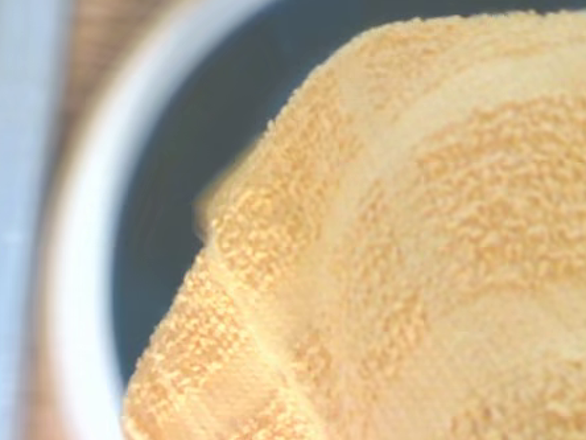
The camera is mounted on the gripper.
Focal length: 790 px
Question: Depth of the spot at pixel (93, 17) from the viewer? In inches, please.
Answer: 11.0 inches

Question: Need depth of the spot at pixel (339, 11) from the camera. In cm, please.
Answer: 27.8 centimetres

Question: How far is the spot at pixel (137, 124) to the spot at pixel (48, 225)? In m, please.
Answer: 0.046 metres

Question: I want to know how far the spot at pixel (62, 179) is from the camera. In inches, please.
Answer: 10.7 inches

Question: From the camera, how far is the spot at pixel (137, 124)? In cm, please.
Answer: 27.0 centimetres

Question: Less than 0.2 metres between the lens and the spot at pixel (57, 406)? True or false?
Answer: False

